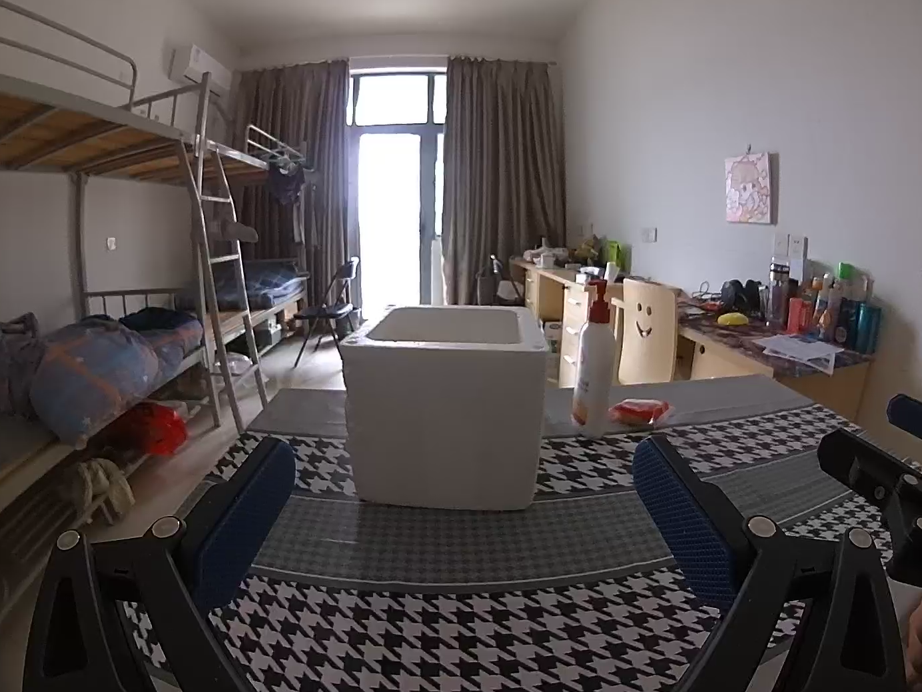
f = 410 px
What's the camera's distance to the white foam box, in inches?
13.2 in

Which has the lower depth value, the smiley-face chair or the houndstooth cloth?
the houndstooth cloth

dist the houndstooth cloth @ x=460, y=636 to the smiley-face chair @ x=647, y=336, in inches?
50.4 in

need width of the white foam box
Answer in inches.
6.6 in

